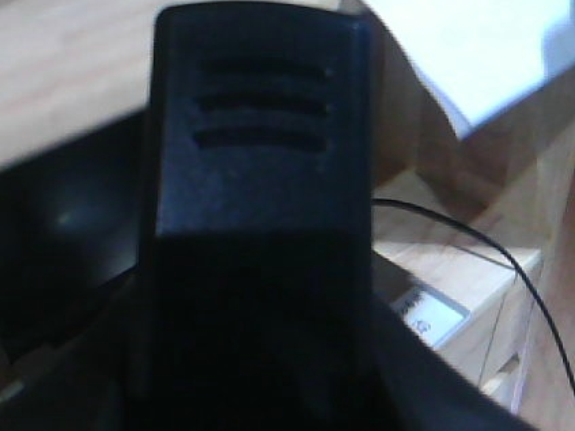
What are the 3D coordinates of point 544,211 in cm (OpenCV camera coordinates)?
(24.2, -0.5, 65.8)

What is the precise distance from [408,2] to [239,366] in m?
0.260

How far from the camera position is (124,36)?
26.8 cm

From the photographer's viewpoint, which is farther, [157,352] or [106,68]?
[106,68]

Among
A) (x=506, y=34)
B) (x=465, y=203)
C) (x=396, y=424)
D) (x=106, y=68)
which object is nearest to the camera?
(x=396, y=424)

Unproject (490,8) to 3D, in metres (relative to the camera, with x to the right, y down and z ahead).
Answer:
(0.100, -0.102, 0.331)

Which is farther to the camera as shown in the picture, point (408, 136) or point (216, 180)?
point (408, 136)

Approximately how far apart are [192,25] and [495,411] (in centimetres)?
6.2

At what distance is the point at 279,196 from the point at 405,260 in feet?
1.879

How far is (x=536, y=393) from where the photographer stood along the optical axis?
929mm

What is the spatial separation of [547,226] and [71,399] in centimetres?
64.8

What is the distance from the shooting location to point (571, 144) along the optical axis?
603mm

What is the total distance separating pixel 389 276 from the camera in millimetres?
621

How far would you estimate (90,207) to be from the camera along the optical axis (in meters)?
0.565

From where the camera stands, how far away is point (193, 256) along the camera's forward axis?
0.286ft

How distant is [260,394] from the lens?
8.8 cm

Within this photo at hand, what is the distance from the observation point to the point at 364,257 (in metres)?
0.090

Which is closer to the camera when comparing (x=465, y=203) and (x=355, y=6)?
(x=355, y=6)

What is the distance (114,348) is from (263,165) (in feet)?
0.100

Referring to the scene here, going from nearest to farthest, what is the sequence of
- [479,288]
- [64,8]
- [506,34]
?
[64,8], [506,34], [479,288]

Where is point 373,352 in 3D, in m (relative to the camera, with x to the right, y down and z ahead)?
(0.011, 0.017, 0.087)

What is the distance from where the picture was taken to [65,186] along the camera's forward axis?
0.548 m

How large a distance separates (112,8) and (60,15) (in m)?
0.023
